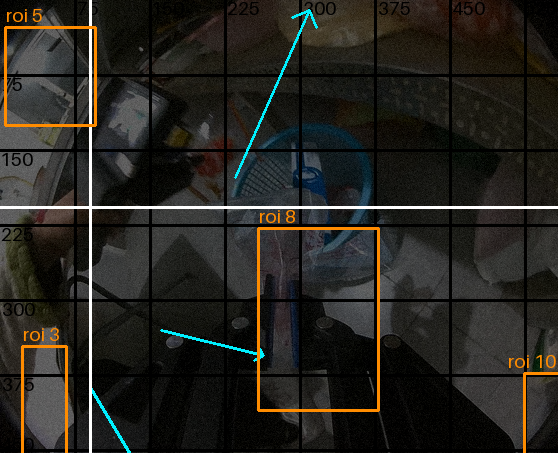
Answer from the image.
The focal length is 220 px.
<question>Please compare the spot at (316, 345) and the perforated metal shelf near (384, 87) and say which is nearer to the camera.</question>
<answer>The spot at (316, 345).</answer>
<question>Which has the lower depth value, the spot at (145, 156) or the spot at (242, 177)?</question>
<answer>The spot at (145, 156).</answer>
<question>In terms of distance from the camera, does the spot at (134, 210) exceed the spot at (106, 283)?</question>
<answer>Yes.</answer>
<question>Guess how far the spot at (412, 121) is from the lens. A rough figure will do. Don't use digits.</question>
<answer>Thirty-six centimetres.</answer>
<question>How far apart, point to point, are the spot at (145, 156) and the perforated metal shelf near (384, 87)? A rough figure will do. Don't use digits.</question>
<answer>Twenty-two centimetres.</answer>
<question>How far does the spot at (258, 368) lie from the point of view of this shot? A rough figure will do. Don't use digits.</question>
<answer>Six centimetres.</answer>
